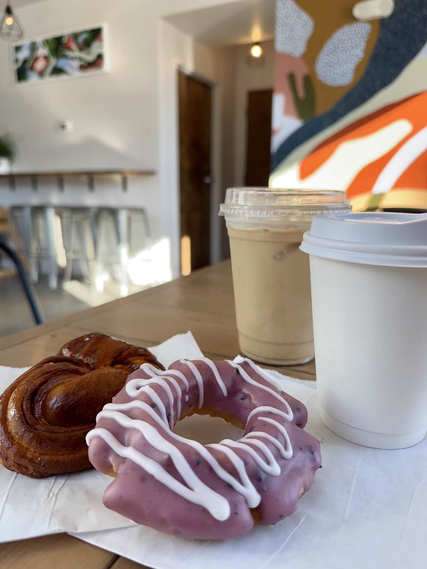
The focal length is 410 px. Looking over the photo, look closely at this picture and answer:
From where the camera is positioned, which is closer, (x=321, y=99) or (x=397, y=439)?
(x=397, y=439)

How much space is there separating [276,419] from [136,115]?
11.7 feet

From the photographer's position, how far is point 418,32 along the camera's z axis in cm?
212

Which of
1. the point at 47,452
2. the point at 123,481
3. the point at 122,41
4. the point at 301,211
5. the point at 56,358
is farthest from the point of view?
the point at 122,41

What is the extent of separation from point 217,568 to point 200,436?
138 mm

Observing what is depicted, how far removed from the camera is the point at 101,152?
3717 mm

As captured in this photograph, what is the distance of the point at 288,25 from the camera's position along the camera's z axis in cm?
245

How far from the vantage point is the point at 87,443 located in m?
0.31

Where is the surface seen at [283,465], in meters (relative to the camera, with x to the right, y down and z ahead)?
(0.05, 0.13, 0.30)

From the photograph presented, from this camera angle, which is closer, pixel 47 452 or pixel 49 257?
pixel 47 452

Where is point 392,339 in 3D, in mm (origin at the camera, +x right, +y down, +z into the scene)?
(157, 49, 362)

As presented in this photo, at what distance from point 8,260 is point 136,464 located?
462 centimetres

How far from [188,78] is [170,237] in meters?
1.46

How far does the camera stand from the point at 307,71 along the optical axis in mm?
2432

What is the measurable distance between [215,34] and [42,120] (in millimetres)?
1793

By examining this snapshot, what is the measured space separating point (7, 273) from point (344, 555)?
8.54 ft

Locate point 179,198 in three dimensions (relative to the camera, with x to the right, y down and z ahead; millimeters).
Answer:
(-314, -785, 3766)

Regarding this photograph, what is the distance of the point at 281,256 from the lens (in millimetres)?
550

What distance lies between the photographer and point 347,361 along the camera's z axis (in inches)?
15.4

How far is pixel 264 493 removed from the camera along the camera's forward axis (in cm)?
28

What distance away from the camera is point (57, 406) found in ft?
1.23

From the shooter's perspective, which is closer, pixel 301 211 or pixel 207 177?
pixel 301 211

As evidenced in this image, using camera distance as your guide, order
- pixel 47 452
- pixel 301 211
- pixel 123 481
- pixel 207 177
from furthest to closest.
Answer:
pixel 207 177 > pixel 301 211 > pixel 47 452 > pixel 123 481
